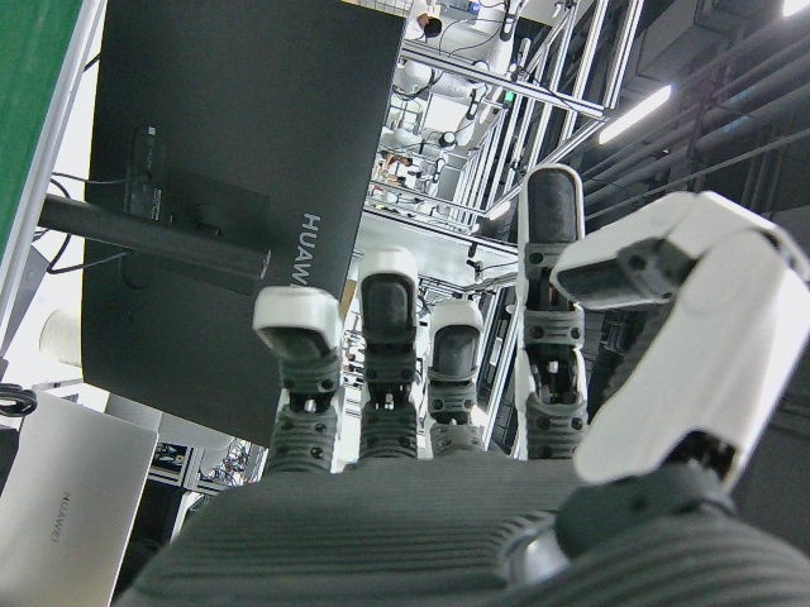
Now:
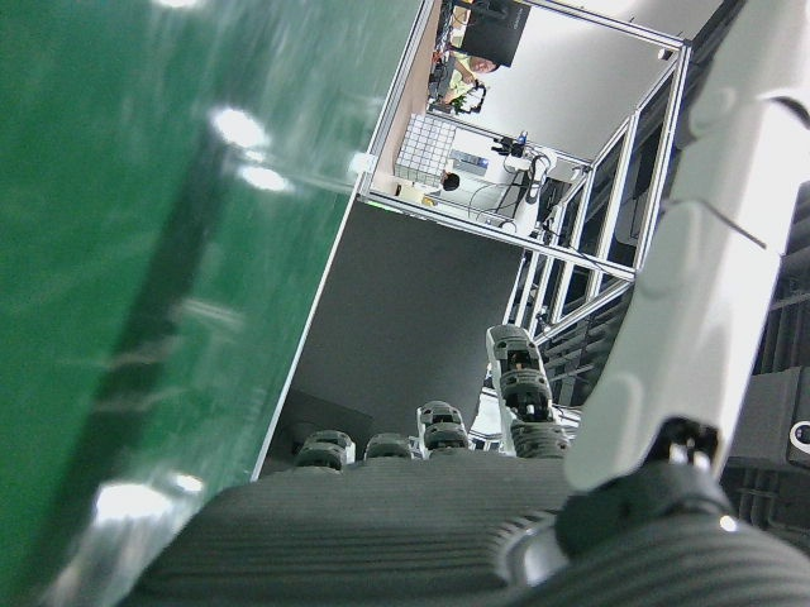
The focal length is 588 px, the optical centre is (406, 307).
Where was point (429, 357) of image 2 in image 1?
[315, 137]
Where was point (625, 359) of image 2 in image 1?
moved
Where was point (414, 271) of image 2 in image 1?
[295, 50]
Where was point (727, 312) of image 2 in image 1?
moved
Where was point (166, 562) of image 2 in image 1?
on the gripper
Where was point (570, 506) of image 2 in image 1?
on the gripper
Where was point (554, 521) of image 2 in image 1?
on the gripper
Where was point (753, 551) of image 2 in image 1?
on the gripper
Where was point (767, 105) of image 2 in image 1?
out of view
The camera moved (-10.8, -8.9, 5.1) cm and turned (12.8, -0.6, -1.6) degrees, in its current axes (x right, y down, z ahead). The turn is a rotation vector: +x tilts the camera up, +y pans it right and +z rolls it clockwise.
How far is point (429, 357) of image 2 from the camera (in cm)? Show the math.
Same point in image 1: (315, 137)
Lens distortion: small
With the camera's turn undone = (315, 137) rotated by (-12.8, 0.6, 1.6) degrees = (327, 271)
Disparity in x = 327 - 429 = -102 px
Pixels from centre = 327 - 406 = -79 px
Depth = (focal length × move right - pixels from centre × move ahead) / disparity = (588 × (-10.8) - (-79) × 5.1) / (-102) = (-6350.4 - (-402.9)) / (-102) = -5947.5 / (-102) = 58.3 cm
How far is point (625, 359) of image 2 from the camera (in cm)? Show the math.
Same point in image 1: it moved, so can't triangulate
Depth by eye ≈ 7.6 cm
